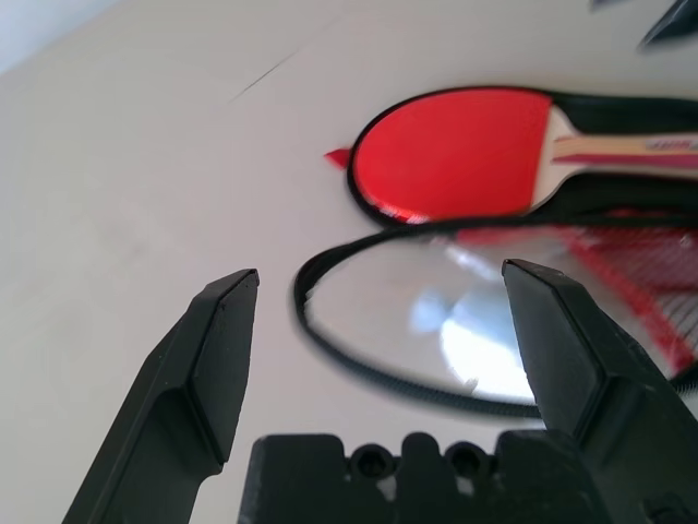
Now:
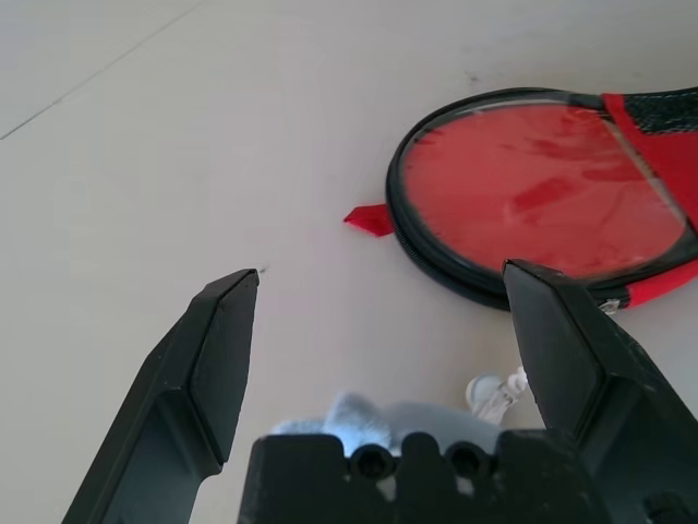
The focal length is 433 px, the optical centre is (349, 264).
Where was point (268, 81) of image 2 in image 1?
[466, 36]
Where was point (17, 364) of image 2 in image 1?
[276, 244]
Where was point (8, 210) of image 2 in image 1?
[261, 139]
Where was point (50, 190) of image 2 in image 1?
[289, 126]
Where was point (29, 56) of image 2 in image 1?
[268, 20]
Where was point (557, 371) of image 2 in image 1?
on the gripper
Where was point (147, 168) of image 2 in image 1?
[362, 111]
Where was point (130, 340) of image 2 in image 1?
[352, 237]
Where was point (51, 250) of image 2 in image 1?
[293, 170]
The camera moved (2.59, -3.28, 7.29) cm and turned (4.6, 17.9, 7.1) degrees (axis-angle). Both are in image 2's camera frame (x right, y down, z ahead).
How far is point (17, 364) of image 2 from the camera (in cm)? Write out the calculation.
Match in image 1: (276, 244)
Lens distortion: small
Corrected for the turn = (276, 244) rotated by (-4.6, -17.9, -7.1) degrees = (124, 298)
Parallax in x = 124 - 17 = 107 px
Pixels from centre = 124 - 349 = -225 px
Depth = (focal length · move right - pixels from centre · move ahead) / parallax = (433 · 2.59 - (-225) · 7.29) / 107 = (1121.47 - (-1640.25)) / 107 = 2761.72 / 107 = 25.8 cm
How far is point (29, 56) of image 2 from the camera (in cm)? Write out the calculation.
Match in image 1: (268, 20)
Lens distortion: small
Corrected for the turn = (268, 20) rotated by (-4.6, -17.9, -7.1) degrees = (90, 58)
Parallax in x = 90 - 29 = 61 px
Pixels from centre = 90 - 349 = -259 px
Depth = (focal length · move right - pixels from centre · move ahead) / parallax = (433 · 2.59 - (-259) · 7.29) / 61 = (1121.47 - (-1888.11)) / 61 = 3009.58 / 61 = 49.3 cm
